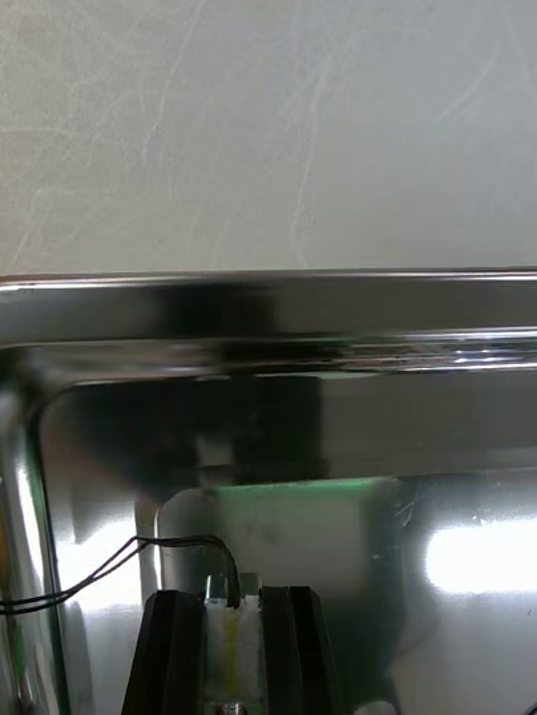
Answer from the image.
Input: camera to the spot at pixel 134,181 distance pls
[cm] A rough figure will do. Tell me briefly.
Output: The spot at pixel 134,181 is at a depth of 11 centimetres.
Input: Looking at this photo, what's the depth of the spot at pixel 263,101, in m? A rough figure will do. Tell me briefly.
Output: The spot at pixel 263,101 appears at a camera distance of 0.11 metres.
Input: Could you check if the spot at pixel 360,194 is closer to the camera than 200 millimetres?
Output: yes
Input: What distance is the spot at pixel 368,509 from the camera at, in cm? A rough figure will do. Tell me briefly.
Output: The distance from the camera to the spot at pixel 368,509 is 14 centimetres.
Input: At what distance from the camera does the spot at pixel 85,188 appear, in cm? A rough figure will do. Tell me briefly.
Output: From the lens, the spot at pixel 85,188 is about 11 centimetres away.
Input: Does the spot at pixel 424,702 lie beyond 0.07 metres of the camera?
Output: yes
